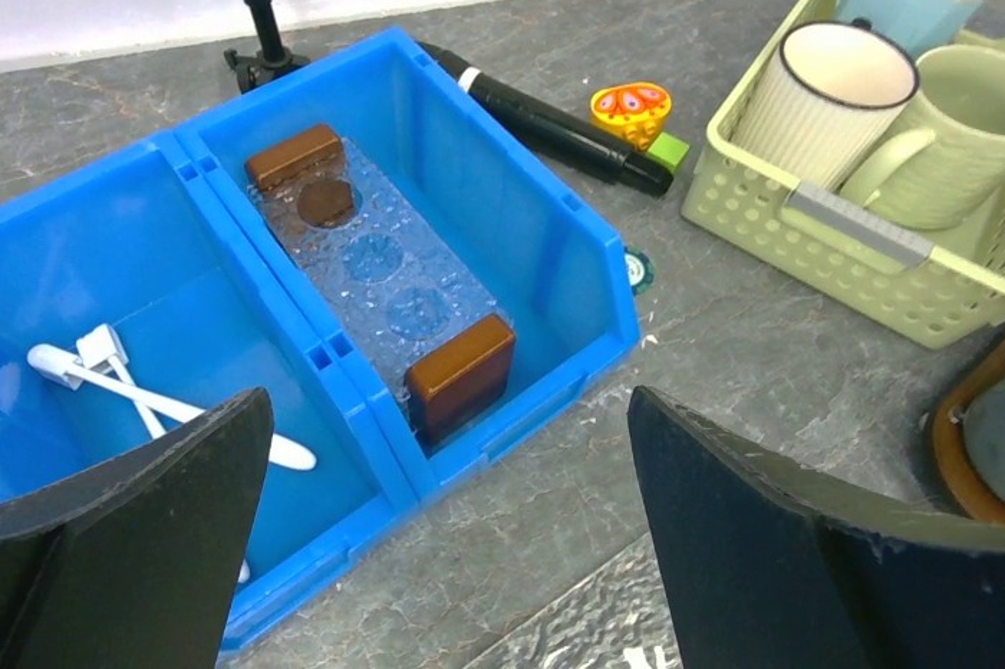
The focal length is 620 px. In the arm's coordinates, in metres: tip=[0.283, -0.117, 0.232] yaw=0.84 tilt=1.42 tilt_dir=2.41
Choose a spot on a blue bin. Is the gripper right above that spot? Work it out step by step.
Blue bin: pixel (539, 246)
Where the gripper would land: (447, 567)
Gap right in the image ≈ 0.052 m
Gap up in the image ≈ 0.162 m
Image right, in the arm's axes = (cos(yaw), sin(yaw)) = (cos(0.84), sin(0.84)) = (0.667, 0.745)
Image up, in the arm's axes = (-sin(yaw), cos(yaw)) = (-0.745, 0.667)
Move = gap right · image right + gap up · image up = 0.052 · (0.667, 0.745) + 0.162 · (-0.745, 0.667) = (-0.086, 0.147) m
Goal = tip + move = (0.283, -0.117) + (-0.086, 0.147) = (0.197, 0.030) m
Length of the move = √((-0.086)² + 0.147²) = 0.170 m
Lined up (within 0.02 m)? 0.170 ≥ 0.02, so no
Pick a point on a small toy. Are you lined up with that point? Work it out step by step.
Small toy: pixel (632, 108)
Where the gripper would land: (447, 567)
Gap right in the image ≈ 0.139 m
Gap up in the image ≈ 0.320 m
Image right, in the arm's axes = (cos(yaw), sin(yaw)) = (cos(0.84), sin(0.84)) = (0.667, 0.745)
Image up, in the arm's axes = (-sin(yaw), cos(yaw)) = (-0.745, 0.667)
Move = gap right · image right + gap up · image up = 0.139 · (0.667, 0.745) + 0.320 · (-0.745, 0.667) = (-0.146, 0.317) m
Goal = tip + move = (0.283, -0.117) + (-0.146, 0.317) = (0.137, 0.200) m
Length of the move = √((-0.146)² + 0.317²) = 0.349 m
Lined up (within 0.02 m)? 0.349 ≥ 0.02, so no
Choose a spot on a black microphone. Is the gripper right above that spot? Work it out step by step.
Black microphone: pixel (547, 129)
Where the gripper would land: (447, 567)
Gap right in the image ≈ 0.074 m
Gap up in the image ≈ 0.301 m
Image right, in the arm's axes = (cos(yaw), sin(yaw)) = (cos(0.84), sin(0.84)) = (0.667, 0.745)
Image up, in the arm's axes = (-sin(yaw), cos(yaw)) = (-0.745, 0.667)
Move = gap right · image right + gap up · image up = 0.074 · (0.667, 0.745) + 0.301 · (-0.745, 0.667) = (-0.175, 0.256) m
Goal = tip + move = (0.283, -0.117) + (-0.175, 0.256) = (0.108, 0.139) m
Length of the move = √((-0.175)² + 0.256²) = 0.310 m
Lined up (within 0.02 m)? 0.310 ≥ 0.02, so no
